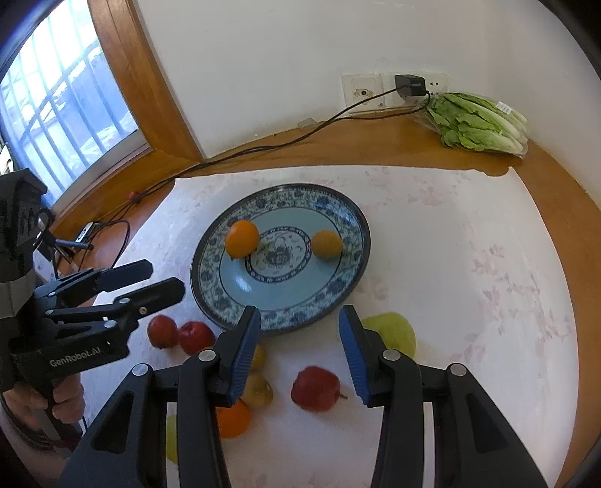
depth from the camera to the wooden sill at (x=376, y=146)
Around 0.331 metres.

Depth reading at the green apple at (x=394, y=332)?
About 0.118 metres.

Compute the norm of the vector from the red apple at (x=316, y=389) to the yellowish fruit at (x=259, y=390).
Just about 0.040 metres.

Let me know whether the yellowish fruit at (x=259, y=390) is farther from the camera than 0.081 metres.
yes

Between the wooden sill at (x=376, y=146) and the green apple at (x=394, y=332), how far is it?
0.310 metres or so.

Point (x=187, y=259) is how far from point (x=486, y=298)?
About 0.313 metres apart.

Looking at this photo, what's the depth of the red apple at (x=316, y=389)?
I'd estimate 0.122 metres.

